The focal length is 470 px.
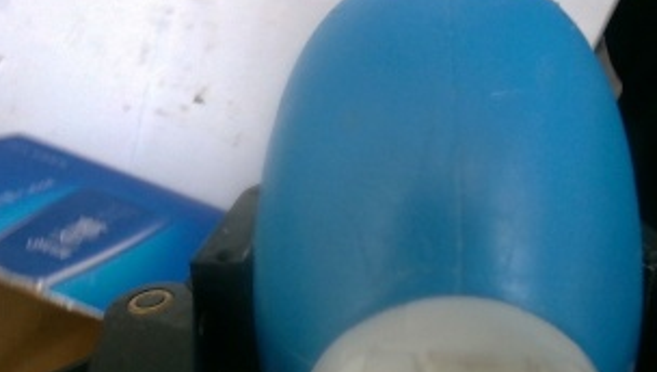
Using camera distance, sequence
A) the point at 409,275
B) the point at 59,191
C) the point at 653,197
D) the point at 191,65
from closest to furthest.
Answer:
the point at 409,275, the point at 59,191, the point at 191,65, the point at 653,197

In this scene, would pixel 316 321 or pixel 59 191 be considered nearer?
pixel 316 321

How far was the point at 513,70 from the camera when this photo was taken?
0.231 ft

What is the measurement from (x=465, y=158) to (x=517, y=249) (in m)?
0.014

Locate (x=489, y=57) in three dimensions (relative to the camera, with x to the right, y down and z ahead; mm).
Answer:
(25, -20, 71)

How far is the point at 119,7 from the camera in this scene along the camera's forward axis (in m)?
0.353

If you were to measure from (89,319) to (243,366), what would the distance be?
0.322 m

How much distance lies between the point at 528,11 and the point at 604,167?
3.0cm

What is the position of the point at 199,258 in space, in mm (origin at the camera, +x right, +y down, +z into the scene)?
(-21, 12, 79)

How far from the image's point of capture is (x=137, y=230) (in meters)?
0.312

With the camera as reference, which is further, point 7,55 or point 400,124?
point 7,55

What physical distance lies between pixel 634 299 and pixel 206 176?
0.345m

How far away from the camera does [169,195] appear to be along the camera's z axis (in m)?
0.377

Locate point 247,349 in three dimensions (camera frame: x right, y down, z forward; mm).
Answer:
(-14, 28, 80)

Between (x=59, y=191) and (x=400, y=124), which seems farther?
(x=59, y=191)

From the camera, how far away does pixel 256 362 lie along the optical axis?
0.081 m

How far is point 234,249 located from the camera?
0.265ft

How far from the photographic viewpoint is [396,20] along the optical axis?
0.253 feet

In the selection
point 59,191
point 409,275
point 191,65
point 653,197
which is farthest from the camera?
point 653,197

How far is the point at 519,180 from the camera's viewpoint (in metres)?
0.064

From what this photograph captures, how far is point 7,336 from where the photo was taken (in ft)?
0.988

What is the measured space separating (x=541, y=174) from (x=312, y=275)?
36 mm
